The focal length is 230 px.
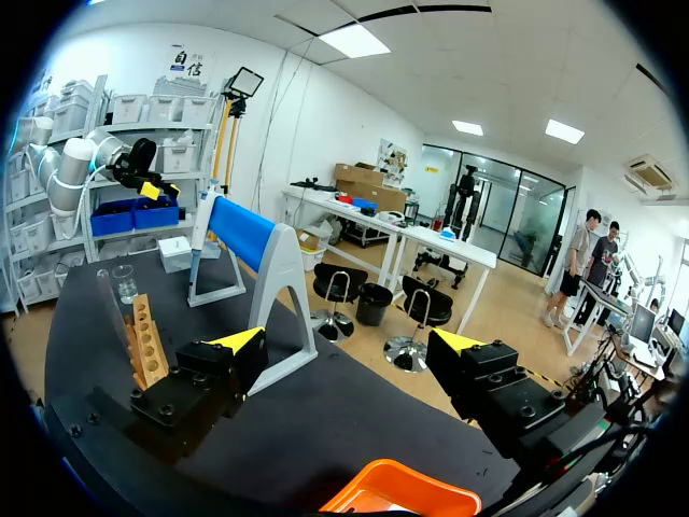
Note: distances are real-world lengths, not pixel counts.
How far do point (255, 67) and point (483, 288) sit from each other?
13.574ft

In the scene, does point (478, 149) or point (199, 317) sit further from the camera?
point (478, 149)

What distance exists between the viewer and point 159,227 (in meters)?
1.350

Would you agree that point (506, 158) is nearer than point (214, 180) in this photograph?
No

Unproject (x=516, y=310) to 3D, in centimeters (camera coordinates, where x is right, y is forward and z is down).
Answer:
(219.4, 231.8, 77.7)

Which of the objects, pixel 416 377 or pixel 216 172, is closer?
pixel 416 377

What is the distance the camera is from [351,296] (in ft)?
4.574

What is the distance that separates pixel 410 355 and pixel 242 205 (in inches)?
93.73

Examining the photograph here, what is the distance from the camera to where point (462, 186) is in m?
2.633

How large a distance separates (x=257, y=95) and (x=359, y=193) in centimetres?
202.2

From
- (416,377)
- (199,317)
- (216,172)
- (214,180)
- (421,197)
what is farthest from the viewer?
(421,197)

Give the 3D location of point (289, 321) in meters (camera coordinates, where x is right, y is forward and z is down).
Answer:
(-0.140, 0.500, 0.163)

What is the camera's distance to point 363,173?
346.9 centimetres

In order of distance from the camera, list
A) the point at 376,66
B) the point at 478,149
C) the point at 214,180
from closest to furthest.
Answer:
the point at 214,180
the point at 376,66
the point at 478,149

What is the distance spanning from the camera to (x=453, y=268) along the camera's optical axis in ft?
9.200

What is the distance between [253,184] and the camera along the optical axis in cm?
248.5

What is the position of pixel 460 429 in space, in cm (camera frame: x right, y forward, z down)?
(19.5, 27.0, 31.2)

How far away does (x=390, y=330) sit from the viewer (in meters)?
1.750

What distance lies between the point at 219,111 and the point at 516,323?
3703 mm

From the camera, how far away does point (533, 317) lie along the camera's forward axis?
7.195 feet

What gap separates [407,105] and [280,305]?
4.296 metres

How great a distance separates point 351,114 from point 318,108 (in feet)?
2.351

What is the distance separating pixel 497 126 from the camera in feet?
9.722
